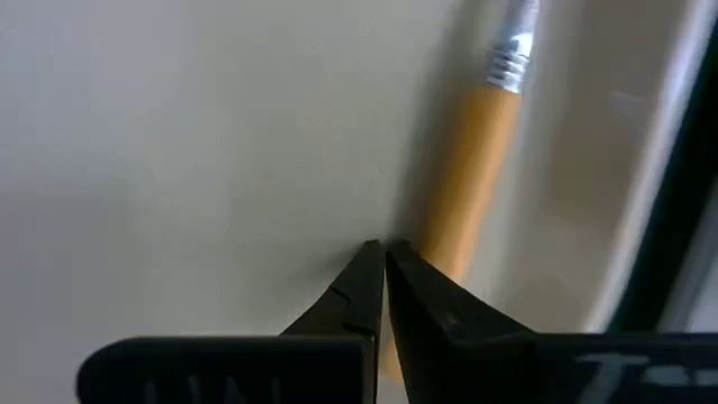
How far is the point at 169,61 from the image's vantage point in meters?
0.08

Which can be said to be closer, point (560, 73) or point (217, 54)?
point (217, 54)

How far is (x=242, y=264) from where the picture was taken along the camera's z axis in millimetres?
99

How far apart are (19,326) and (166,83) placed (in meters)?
0.07

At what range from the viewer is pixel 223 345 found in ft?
0.12

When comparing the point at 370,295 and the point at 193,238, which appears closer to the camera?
the point at 370,295

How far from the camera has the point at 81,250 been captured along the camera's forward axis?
0.276ft

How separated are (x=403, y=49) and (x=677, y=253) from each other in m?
0.12

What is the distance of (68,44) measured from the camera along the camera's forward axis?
7.4cm

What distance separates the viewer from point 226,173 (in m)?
0.09

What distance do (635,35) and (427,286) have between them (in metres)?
0.10

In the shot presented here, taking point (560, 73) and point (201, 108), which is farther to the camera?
point (560, 73)

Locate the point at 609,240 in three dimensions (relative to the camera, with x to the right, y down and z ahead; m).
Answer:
(0.081, 0.013, 0.117)

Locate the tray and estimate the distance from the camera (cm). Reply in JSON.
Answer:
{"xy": [168, 134], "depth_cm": 8.5}

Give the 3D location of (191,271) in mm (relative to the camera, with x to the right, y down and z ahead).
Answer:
(-43, 18, 95)

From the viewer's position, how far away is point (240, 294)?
3.99 inches

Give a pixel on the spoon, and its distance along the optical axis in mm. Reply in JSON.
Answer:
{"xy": [469, 192], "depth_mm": 103}

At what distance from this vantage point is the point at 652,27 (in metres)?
0.10
